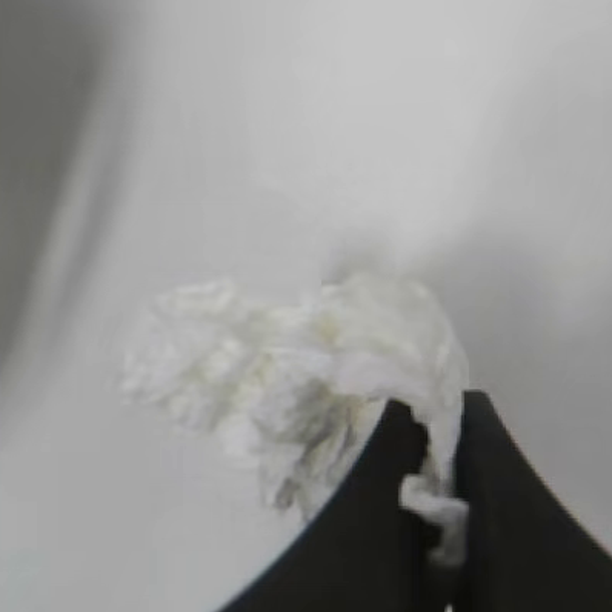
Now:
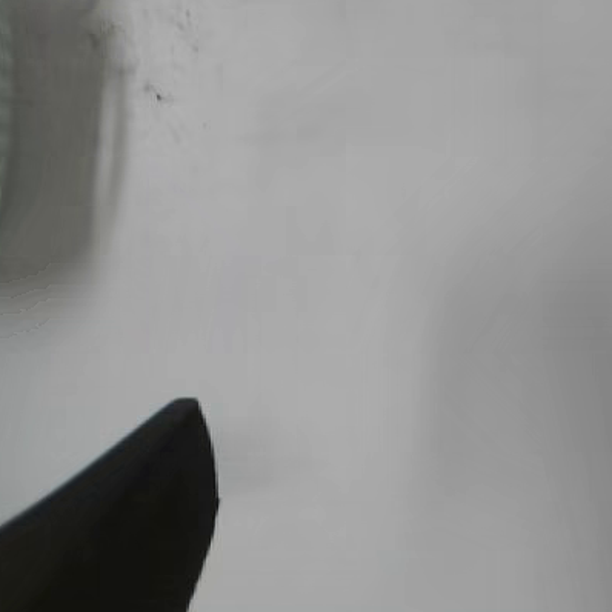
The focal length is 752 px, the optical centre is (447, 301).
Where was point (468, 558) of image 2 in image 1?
out of view
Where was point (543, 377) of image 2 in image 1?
out of view
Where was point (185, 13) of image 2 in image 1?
out of view
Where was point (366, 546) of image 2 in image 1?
out of view
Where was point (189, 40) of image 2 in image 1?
out of view
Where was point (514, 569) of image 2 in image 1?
out of view
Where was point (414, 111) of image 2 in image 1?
out of view
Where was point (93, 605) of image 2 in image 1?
on the gripper
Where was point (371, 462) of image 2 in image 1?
out of view
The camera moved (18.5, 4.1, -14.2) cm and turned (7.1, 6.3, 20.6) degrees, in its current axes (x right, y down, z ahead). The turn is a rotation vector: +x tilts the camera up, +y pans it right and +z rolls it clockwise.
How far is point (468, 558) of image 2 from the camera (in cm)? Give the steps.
Match in image 1: out of view, so can't triangulate
Depth by eye ≈ 35.2 cm
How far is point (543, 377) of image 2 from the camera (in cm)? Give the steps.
Match in image 1: out of view, so can't triangulate
Depth by eye ≈ 33.9 cm
